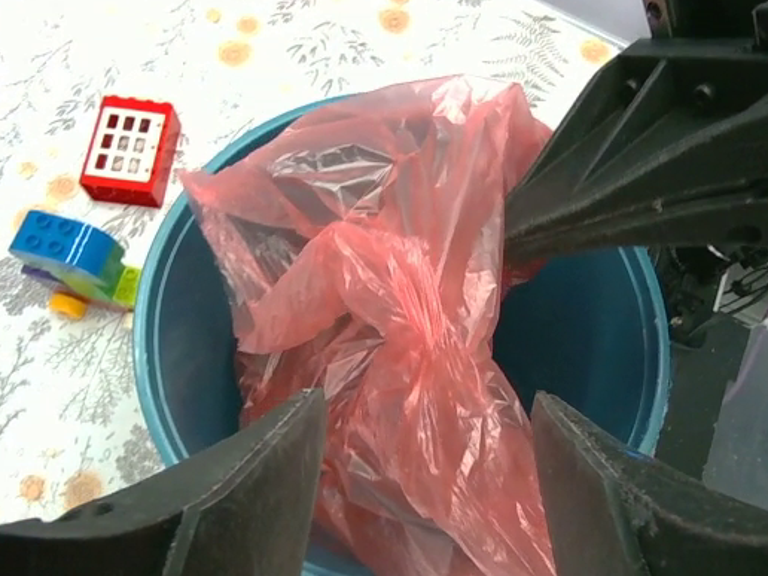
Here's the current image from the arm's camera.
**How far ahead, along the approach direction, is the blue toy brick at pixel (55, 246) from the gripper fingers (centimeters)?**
21.9 centimeters.

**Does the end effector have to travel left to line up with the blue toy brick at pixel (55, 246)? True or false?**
True.

